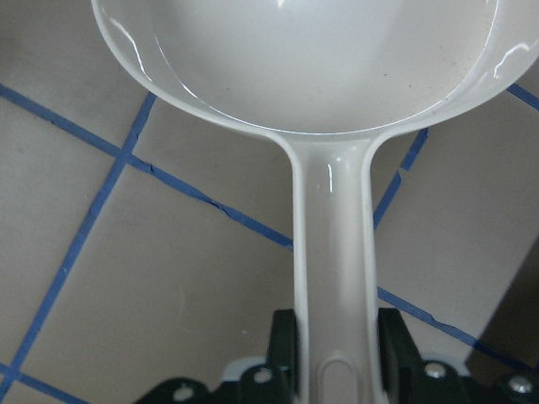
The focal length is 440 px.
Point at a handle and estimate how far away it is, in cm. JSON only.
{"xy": [335, 268], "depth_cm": 16.0}
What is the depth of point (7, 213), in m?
0.39
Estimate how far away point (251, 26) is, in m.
0.24
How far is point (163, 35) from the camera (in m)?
0.23
